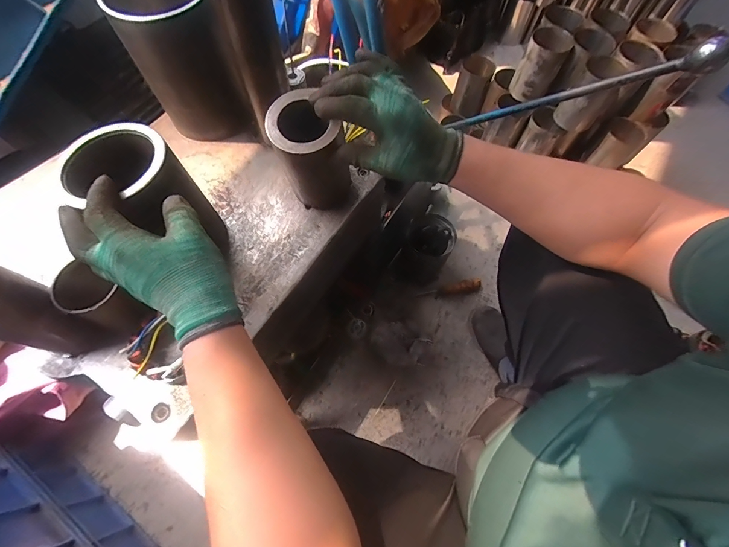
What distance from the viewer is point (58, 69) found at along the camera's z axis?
0.56 meters

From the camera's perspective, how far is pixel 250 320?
43.5cm

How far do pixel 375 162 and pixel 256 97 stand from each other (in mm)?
226

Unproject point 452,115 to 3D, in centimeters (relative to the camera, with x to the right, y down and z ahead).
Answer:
(27.1, -48.9, 104.8)

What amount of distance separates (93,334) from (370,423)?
1.910 ft

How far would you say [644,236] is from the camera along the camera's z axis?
0.35 metres

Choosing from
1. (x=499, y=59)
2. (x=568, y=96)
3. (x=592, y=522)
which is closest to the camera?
(x=592, y=522)

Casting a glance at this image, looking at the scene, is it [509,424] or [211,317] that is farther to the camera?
[509,424]

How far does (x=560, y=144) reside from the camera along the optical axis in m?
0.90

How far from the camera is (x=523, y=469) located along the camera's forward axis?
0.32 metres

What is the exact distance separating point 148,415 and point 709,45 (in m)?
0.66

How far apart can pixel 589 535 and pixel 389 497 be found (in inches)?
7.31

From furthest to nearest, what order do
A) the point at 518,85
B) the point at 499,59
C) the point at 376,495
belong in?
the point at 499,59, the point at 518,85, the point at 376,495

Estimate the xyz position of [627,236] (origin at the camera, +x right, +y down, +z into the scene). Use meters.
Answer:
(0.275, -0.039, 0.355)

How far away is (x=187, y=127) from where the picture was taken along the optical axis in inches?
21.07

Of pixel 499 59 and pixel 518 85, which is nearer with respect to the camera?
pixel 518 85

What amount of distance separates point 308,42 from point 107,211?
1.841 feet

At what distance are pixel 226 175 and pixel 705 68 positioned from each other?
1.856ft

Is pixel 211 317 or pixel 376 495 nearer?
pixel 211 317

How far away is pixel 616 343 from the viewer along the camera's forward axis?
1.473 feet

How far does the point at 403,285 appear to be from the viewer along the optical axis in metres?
0.92

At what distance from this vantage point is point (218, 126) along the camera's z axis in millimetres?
528

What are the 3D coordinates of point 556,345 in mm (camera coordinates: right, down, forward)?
(273, 102, 482)
